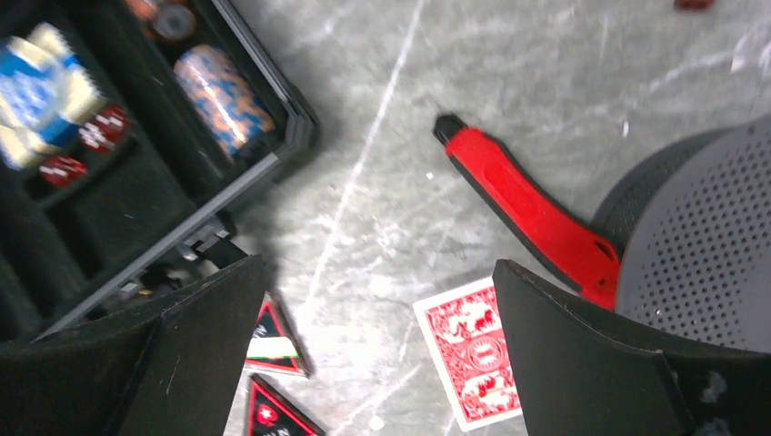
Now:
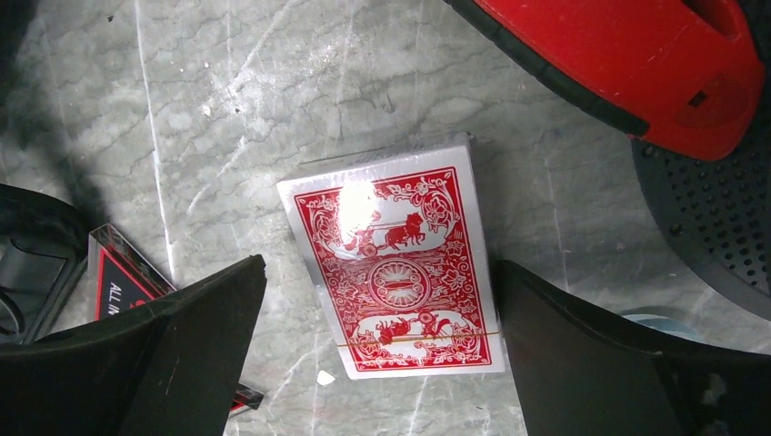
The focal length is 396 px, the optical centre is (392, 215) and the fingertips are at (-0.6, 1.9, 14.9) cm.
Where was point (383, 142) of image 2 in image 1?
[456, 274]
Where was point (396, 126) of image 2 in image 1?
[464, 268]
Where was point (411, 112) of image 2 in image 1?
[473, 262]
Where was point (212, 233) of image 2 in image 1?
[338, 306]
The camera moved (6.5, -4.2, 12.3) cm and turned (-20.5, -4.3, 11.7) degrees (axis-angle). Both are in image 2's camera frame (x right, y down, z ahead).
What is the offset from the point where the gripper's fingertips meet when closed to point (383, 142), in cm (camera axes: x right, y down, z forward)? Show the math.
In image 1: (456, 274)
Lens distortion: small
With the camera's turn undone = (456, 274) rotated by (20.5, 4.3, -11.7) degrees = (485, 113)
Disparity in x = 485 − 383 = 102 px
Pixels from centre = 485 − 392 = 93 px
Depth = (focal length × move right − pixels from centre × move ahead) ÷ disparity = (396 × 6.5 − 93 × 12.3) ÷ 102 = (2574 − 1143.9) ÷ 102 = 1430.1 ÷ 102 = 14.0 cm
Right of the camera = (x − centre x) × depth ÷ focal length = (383 − 392) × 14.0 ÷ 396 = -0.3 cm
Down from the camera = (y − centre y) × depth ÷ focal length = (142 − 215) × 14.0 ÷ 396 = -2.6 cm
Offset = (right, down, depth) − fingertips = (-0.3, -2.6, 14.0) − (-0.6, 1.9, 14.9) = (0.3, -4.5, -0.9) cm
Would closing now pinch that exact spot? no
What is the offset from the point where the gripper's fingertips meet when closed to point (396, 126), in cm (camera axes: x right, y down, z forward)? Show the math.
In image 1: (464, 268)
Lens distortion: small
With the camera's turn undone = (464, 268) rotated by (20.5, 4.3, -11.7) degrees = (492, 105)
Disparity in x = 492 − 396 = 96 px
Pixels from centre = 492 − 392 = 100 px
Depth = (focal length × move right − pixels from centre × move ahead) ÷ disparity = (396 × 6.5 − 100 × 12.3) ÷ 96 = (2574 − 1230) ÷ 96 = 1344 ÷ 96 = 14.0 cm
Right of the camera = (x − centre x) × depth ÷ focal length = (396 − 392) × 14.0 ÷ 396 = 0.1 cm
Down from the camera = (y − centre y) × depth ÷ focal length = (126 − 215) × 14.0 ÷ 396 = -3.1 cm
Offset = (right, down, depth) − fingertips = (0.1, -3.1, 14.0) − (-0.6, 1.9, 14.9) = (0.7, -5.0, -0.9) cm
Would closing now pinch that exact spot? no
